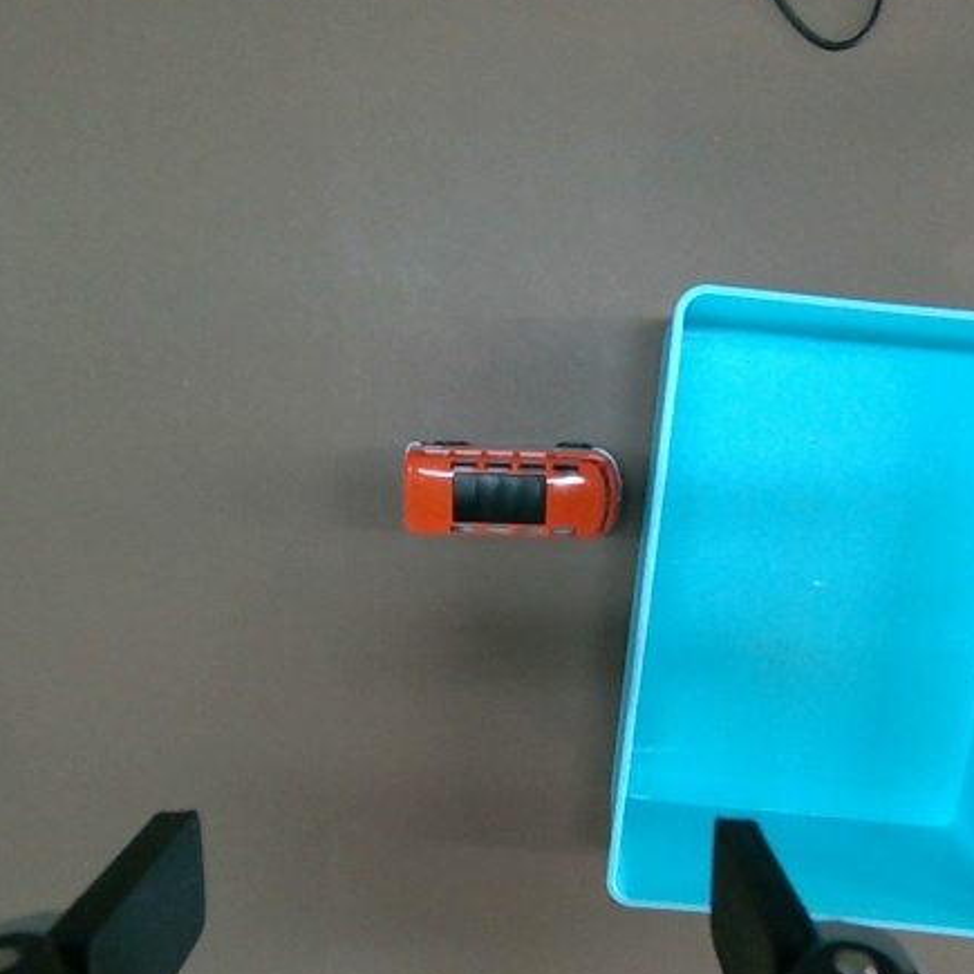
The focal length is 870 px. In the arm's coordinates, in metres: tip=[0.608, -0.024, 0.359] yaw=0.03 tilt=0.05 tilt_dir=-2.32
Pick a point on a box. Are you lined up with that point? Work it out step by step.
Box: at (878, 637)
Where the gripper would land: (520, 533)
Error right in the picture: about 0.217 m
Error up in the picture: about -0.064 m
Picture right, in the arm's axes = (cos(yaw), sin(yaw)) = (cos(0.03), sin(0.03)) = (1.000, 0.030)
Picture up, in the arm's axes = (-sin(yaw), cos(yaw)) = (-0.030, 1.000)
Move = error right * picture right + error up * picture up = 0.217 * (1.000, 0.030) + (-0.064) * (-0.030, 1.000) = (0.219, -0.057) m
Goal = tip + move = (0.608, -0.024) + (0.219, -0.057) = (0.827, -0.081) m
Length of the move = sqrt(0.219^2 + (-0.057)^2) = 0.226 m
Lined up (within 0.02 m)? 0.226 >= 0.02, so no
